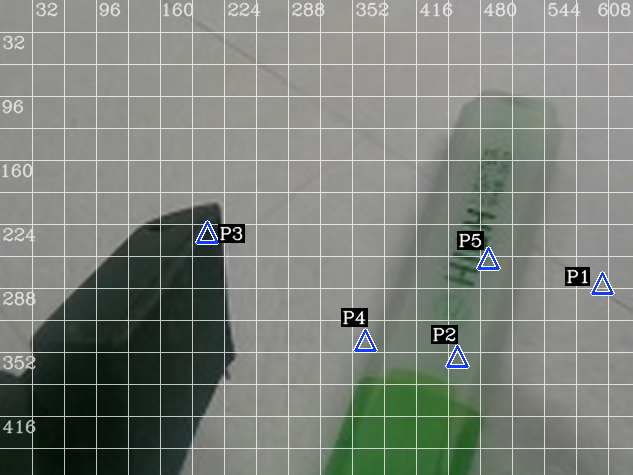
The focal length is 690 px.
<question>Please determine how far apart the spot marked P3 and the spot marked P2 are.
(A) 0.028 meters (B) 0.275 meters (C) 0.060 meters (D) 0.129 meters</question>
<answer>C</answer>
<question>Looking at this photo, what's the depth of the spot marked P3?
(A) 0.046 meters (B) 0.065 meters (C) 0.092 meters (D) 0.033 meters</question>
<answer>C</answer>
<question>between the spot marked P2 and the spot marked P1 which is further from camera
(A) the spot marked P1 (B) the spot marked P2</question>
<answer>A</answer>
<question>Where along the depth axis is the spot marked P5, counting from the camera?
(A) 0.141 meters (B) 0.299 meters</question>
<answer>A</answer>
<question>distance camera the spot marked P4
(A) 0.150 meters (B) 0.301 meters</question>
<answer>A</answer>
